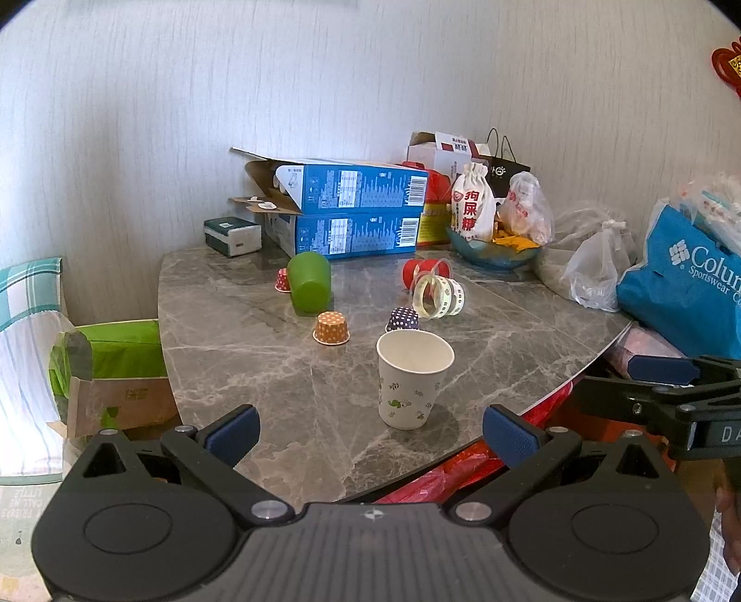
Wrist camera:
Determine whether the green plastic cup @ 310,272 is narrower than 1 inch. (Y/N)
N
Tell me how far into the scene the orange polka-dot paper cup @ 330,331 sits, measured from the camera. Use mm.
Looking through the camera, the orange polka-dot paper cup @ 330,331 is about 441 millimetres away.
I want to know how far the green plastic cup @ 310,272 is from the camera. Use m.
In this image, the depth of the green plastic cup @ 310,272 is roughly 0.503 metres.
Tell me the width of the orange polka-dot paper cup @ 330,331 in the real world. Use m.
A gripper closing on the orange polka-dot paper cup @ 330,331 needs an opening of about 0.042 metres.
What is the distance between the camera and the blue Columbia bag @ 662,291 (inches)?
The camera is separated from the blue Columbia bag @ 662,291 by 20.2 inches.
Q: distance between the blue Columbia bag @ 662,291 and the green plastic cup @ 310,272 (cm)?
The blue Columbia bag @ 662,291 and the green plastic cup @ 310,272 sit about 68.8 centimetres from each other.
